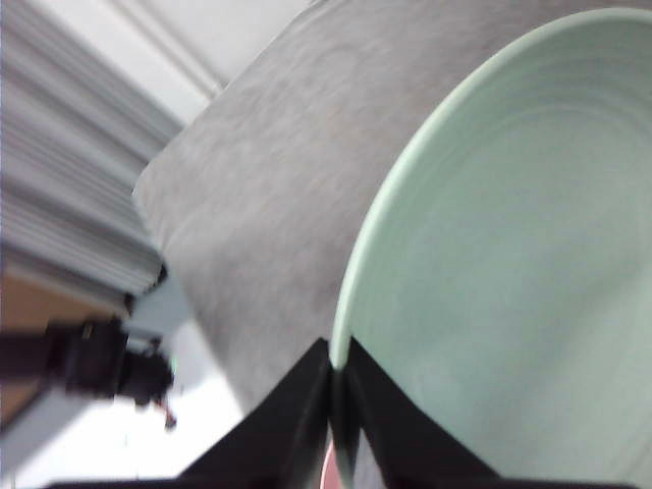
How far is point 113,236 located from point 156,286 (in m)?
0.290

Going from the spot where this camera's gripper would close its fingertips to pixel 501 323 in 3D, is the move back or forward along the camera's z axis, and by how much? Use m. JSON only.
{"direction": "forward", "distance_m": 0.033}

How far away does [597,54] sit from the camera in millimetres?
127

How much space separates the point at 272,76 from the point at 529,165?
0.658 m

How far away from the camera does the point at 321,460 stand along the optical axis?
10.5 centimetres

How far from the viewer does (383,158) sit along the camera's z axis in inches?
22.01

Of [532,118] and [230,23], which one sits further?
[230,23]

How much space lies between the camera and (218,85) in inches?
59.06

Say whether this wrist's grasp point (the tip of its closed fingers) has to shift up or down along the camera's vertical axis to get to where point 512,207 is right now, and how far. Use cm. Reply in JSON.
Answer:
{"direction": "up", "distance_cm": 4.1}

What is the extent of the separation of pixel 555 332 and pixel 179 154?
27.71 inches

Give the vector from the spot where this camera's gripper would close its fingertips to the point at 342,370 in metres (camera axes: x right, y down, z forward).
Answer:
(0.001, 0.000, -0.018)

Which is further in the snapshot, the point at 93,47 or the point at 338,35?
the point at 93,47

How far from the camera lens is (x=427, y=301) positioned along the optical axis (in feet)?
0.453

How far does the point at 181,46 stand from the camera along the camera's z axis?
1.374m

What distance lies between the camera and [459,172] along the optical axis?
130 millimetres

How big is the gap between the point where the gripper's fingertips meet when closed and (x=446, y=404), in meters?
0.051

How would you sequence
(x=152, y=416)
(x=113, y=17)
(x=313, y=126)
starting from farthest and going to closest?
(x=113, y=17) > (x=313, y=126) > (x=152, y=416)

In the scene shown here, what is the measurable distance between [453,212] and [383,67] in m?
0.543

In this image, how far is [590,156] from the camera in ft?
0.495

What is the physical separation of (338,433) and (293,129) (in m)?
0.592

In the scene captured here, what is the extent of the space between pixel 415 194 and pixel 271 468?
76 millimetres

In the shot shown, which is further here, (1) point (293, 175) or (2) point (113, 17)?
(2) point (113, 17)

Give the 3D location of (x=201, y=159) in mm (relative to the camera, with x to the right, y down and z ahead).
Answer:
(-211, -133, 730)

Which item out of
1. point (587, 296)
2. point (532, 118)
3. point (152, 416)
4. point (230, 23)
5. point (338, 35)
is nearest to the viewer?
point (532, 118)

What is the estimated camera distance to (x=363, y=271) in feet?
0.346

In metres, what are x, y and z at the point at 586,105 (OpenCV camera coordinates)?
(0.077, -0.042, 0.140)

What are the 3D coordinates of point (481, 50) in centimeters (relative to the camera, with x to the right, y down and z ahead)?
(17.8, -23.3, 55.8)
